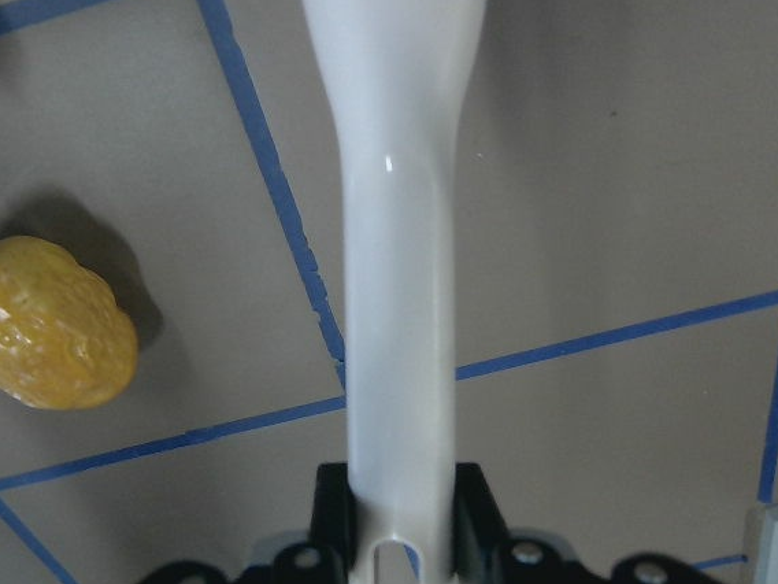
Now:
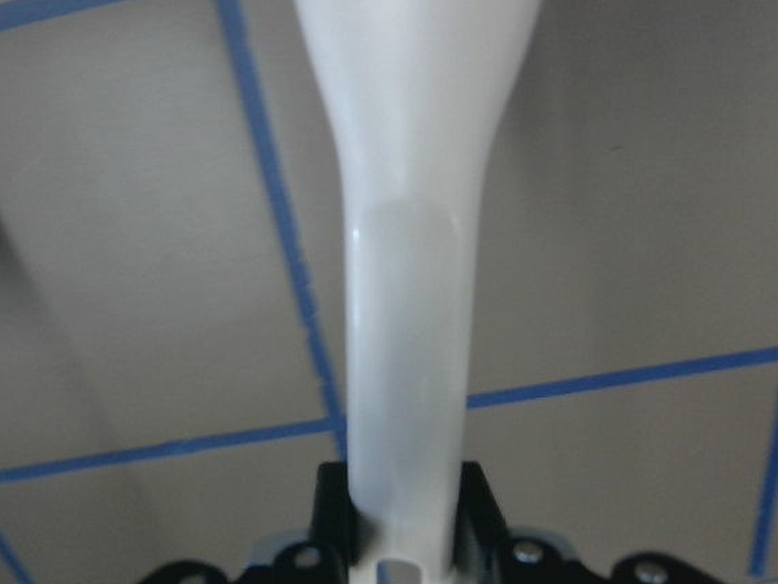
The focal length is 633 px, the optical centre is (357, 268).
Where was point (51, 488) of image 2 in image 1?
[76, 486]
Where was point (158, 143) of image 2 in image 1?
[149, 146]
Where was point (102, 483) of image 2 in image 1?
[125, 476]
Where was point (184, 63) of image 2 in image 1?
[168, 63]
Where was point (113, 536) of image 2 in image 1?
[141, 524]
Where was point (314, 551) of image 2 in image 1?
on the gripper
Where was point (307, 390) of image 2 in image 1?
[320, 371]
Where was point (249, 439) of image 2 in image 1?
[267, 422]
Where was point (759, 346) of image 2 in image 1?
[757, 291]
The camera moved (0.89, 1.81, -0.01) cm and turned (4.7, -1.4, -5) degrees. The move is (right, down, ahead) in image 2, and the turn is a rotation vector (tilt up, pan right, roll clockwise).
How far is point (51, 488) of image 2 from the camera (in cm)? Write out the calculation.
Match in image 1: (76, 486)
Lens distortion: small
Corrected for the turn = (76, 486) rotated by (-4.7, 1.4, 5) degrees = (66, 517)
Disparity in y = 517 - 488 = 29 px
Pixels from centre = 517 - 268 = 249 px
Depth = (focal length * move down - pixels from centre * move ahead) / disparity = (633 * 1.81 - 249 * (-0.01)) / 29 = (1145.73 - (-2.49)) / 29 = 1148.22 / 29 = 39.6 cm
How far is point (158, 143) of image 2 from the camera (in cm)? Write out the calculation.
Match in image 1: (149, 146)
Lens distortion: small
Corrected for the turn = (149, 146) rotated by (-4.7, 1.4, 5) degrees = (178, 183)
Disparity in y = 183 - 143 = 40 px
Pixels from centre = 183 - 268 = -85 px
Depth = (focal length * move down - pixels from centre * move ahead) / disparity = (633 * 1.81 - (-85) * (-0.01)) / 40 = (1145.73 - 0.85) / 40 = 1144.88 / 40 = 28.6 cm
